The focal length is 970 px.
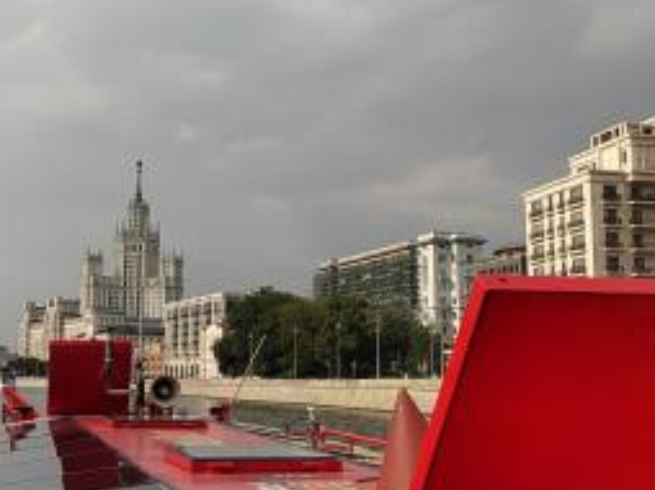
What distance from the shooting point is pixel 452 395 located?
202 inches

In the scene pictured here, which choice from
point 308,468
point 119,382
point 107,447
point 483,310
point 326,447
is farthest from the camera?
point 119,382

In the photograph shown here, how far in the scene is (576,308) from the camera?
16.4ft

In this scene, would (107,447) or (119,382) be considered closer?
(107,447)

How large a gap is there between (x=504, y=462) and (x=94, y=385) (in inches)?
637

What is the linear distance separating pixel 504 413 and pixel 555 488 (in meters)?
0.72

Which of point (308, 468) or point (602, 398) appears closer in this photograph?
point (602, 398)

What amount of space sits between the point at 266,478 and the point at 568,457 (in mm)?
4700

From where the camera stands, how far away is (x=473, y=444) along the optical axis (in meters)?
5.40

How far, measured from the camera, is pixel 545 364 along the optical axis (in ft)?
17.2

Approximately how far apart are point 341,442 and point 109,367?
6.95 m

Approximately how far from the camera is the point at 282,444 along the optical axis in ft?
45.7

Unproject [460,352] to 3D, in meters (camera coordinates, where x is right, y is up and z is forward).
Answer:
(0.63, -0.53, 5.01)

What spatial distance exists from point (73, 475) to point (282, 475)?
230cm

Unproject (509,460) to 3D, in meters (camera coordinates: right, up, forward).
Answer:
(0.94, -1.16, 5.55)

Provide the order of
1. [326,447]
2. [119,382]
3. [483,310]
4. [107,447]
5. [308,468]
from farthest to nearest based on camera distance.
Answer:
[119,382] → [326,447] → [107,447] → [308,468] → [483,310]

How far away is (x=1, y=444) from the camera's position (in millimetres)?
15045

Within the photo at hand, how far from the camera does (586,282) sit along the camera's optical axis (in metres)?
4.96

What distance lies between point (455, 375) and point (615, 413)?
106cm

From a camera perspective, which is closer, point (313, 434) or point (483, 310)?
point (483, 310)

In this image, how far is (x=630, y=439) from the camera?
5.73 metres

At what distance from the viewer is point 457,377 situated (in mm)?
5056

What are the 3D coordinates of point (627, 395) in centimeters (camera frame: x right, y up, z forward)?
(154, -79, 554)
